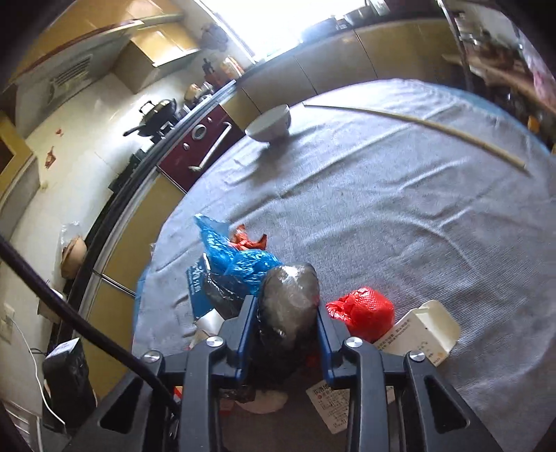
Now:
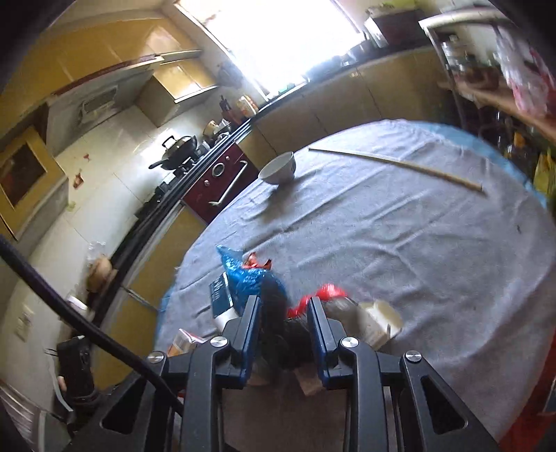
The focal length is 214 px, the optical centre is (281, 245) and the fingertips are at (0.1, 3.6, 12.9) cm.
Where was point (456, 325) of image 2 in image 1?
[516, 337]
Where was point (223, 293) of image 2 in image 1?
[205, 282]
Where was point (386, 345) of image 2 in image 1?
[442, 363]
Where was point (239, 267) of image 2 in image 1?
[226, 245]
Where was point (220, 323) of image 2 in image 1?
[205, 320]
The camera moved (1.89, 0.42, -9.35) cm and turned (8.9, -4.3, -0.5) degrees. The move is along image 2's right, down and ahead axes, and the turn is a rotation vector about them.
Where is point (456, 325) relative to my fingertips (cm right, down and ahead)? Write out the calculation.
Same point in image 1: (516, 337)
Lens distortion: too large to triangulate
Depth ≈ 14.1 cm
Right of the camera ≈ 16.6 cm
Down from the camera ≈ 7.7 cm
From the fingertips = (right, down, depth) - fingertips = (16.6, 7.7, 14.1) - (0.1, 3.6, 12.9) = (16.5, 4.1, 1.2) cm
Between the fingers? no
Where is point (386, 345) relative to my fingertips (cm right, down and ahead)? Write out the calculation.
Same point in image 1: (442, 363)
Lens distortion: too large to triangulate
Depth ≈ 17.8 cm
Right of the camera ≈ 10.5 cm
Down from the camera ≈ 10.0 cm
From the fingertips = (right, down, depth) - fingertips = (10.5, 10.0, 17.8) - (0.1, 3.6, 12.9) = (10.4, 6.4, 4.9) cm
Between the fingers? no
